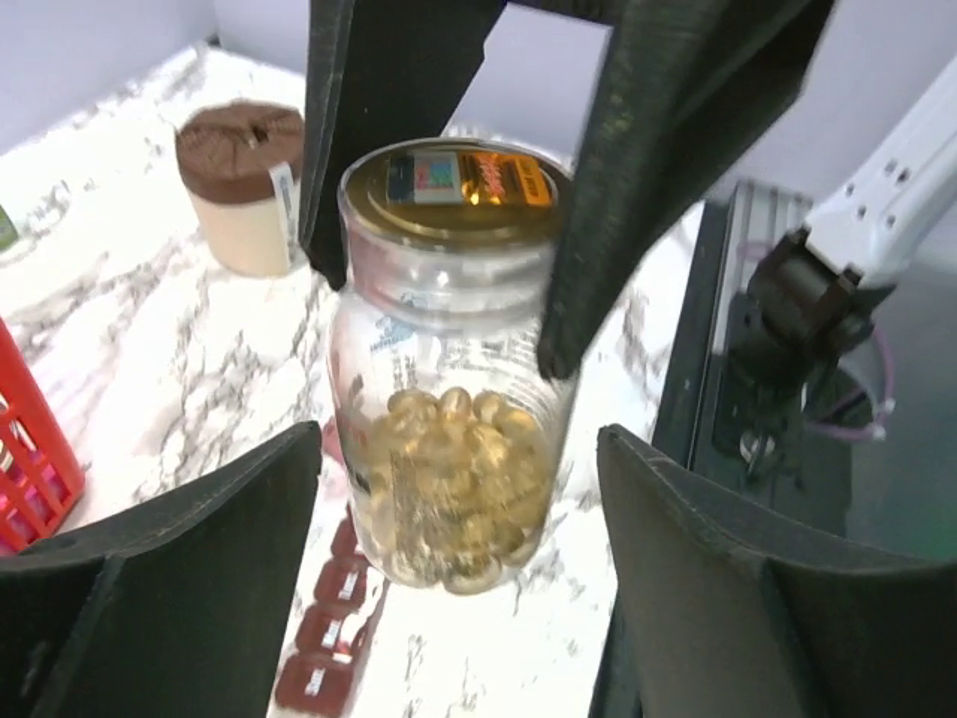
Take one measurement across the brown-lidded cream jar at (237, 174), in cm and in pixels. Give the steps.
Actual span ≈ 14.5 cm
Edges: (230, 270), (243, 103)
Span in pixels = √((243 - 230)² + (270 - 103)²) = 168 px
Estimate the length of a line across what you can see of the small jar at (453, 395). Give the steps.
Actual span ≈ 9.4 cm
Edges: (453, 139), (453, 591)
Span in pixels = 591 - 139 = 452 px
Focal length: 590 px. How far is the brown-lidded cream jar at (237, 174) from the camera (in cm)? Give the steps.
Depth = focal length · actual span / span in pixels = 590 · 14.5 / 168 = 50.9 cm
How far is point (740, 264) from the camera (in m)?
0.63
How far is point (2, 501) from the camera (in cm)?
32.0
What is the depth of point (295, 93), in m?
0.74
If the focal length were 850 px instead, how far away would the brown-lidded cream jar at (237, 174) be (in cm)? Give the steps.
Depth = focal length · actual span / span in pixels = 850 · 14.5 / 168 = 73.4 cm
